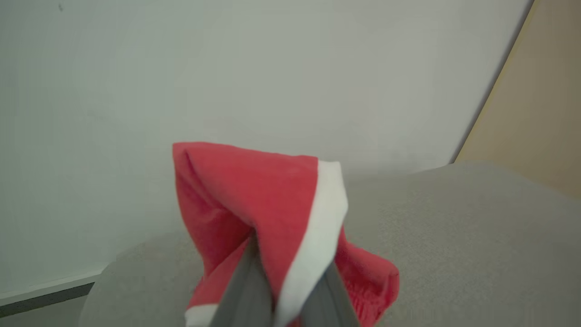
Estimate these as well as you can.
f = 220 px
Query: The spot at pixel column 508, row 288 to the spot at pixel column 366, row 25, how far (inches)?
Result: Approximately 20.3 inches
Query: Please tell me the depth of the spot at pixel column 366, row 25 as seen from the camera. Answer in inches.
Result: Approximately 18.3 inches
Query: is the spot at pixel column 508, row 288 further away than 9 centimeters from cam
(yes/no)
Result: Yes
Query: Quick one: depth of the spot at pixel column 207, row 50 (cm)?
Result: Approximately 37.4 centimeters
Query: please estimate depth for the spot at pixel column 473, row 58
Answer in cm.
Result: Approximately 65.3 centimeters
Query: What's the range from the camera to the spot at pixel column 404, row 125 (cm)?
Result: Approximately 67.8 centimeters
